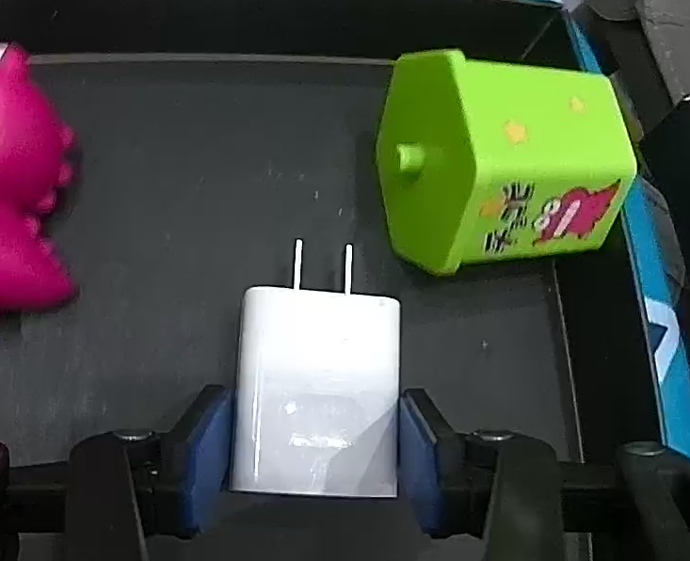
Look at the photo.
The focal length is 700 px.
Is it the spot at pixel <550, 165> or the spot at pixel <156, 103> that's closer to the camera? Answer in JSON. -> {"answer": "spot at pixel <550, 165>"}
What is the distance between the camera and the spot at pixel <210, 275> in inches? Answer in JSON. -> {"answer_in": 7.2}
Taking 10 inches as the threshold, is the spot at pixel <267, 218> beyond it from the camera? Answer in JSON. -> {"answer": false}
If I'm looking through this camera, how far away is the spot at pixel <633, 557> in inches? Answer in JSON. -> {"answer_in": 2.9}
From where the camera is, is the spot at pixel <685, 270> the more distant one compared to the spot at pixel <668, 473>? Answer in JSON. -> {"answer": true}
